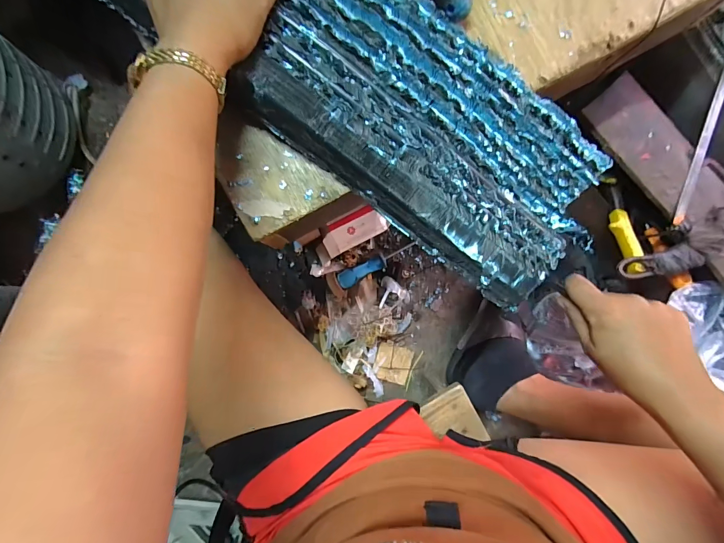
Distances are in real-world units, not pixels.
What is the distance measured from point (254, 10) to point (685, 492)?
590 mm

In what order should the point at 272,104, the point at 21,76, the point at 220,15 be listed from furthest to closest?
1. the point at 21,76
2. the point at 272,104
3. the point at 220,15

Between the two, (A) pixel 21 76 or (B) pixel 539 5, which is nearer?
(B) pixel 539 5

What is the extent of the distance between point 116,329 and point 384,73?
286 mm

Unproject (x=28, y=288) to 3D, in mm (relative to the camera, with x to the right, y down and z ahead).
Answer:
(-157, 8, 168)

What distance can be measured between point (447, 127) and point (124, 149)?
0.253 metres

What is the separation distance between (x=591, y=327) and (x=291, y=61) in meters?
0.357

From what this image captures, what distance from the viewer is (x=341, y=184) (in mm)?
343

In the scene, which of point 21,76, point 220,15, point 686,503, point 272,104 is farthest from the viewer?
point 21,76

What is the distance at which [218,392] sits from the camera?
378 mm

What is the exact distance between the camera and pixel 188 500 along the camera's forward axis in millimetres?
636

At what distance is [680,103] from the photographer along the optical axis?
1.884 ft

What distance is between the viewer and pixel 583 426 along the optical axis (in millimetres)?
470

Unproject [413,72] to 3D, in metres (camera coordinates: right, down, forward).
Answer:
(0.046, -0.178, 0.318)

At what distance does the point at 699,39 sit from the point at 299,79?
1.964 ft

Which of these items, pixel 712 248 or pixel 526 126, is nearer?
pixel 526 126

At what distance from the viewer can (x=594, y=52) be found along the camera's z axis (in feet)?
1.194

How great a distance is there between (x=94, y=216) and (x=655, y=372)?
399 mm

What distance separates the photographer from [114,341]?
0.163 meters

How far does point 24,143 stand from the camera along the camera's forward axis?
53.8 cm

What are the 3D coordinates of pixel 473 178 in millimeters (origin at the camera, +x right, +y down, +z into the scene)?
(105, -88, 336)

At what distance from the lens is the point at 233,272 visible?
41.5cm
